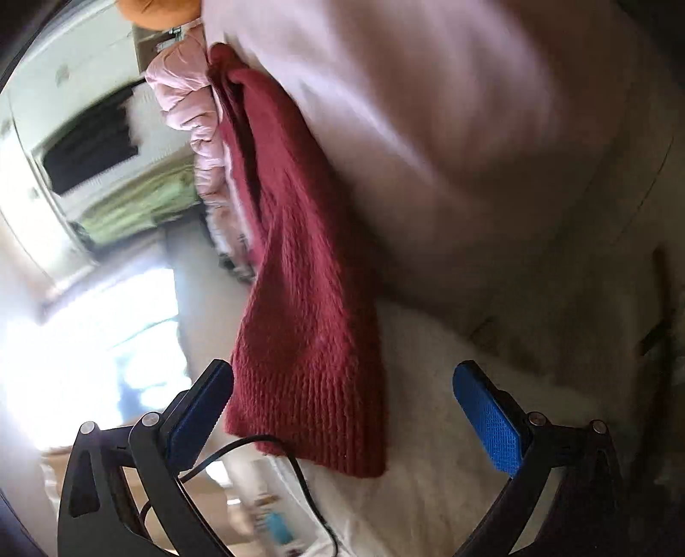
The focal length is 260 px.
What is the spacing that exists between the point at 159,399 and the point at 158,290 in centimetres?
73.7

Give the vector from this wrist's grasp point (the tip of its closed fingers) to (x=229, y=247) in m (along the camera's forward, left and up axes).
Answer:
(1.182, 0.599, 0.249)

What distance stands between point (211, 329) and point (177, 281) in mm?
474

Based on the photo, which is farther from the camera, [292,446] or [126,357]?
[126,357]

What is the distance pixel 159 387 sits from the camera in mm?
1247

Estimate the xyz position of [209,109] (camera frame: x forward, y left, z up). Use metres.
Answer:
(0.696, 0.471, 0.637)

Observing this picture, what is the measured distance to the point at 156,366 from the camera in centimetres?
130.6

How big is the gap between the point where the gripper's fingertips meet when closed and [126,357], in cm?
191.9

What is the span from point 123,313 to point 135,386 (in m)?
0.54

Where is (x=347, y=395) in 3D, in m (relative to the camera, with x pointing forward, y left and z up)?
(0.111, -0.003, -0.048)

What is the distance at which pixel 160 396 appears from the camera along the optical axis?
122.1 cm

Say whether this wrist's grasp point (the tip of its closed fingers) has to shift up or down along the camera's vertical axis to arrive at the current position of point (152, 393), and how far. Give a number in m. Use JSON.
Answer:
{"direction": "down", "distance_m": 0.615}

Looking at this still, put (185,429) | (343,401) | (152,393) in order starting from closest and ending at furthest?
(185,429)
(343,401)
(152,393)

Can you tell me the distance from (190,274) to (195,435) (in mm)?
1753

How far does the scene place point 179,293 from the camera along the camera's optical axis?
1457 mm

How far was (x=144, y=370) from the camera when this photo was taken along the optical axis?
1281 millimetres

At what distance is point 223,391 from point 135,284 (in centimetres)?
201.9

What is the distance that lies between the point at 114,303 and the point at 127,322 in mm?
242

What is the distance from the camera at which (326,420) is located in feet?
0.37

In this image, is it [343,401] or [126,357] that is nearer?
[343,401]

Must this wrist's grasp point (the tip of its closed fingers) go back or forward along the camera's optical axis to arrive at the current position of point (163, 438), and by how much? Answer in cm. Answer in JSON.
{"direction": "back", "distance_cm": 7.6}

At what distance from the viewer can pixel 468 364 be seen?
0.296ft

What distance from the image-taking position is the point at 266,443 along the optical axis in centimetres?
12.3

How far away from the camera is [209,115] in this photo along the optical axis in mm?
712

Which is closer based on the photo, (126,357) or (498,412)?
(498,412)

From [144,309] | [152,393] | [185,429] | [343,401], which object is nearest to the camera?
[185,429]

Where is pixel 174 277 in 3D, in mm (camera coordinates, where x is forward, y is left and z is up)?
(1518, 1117, 65)
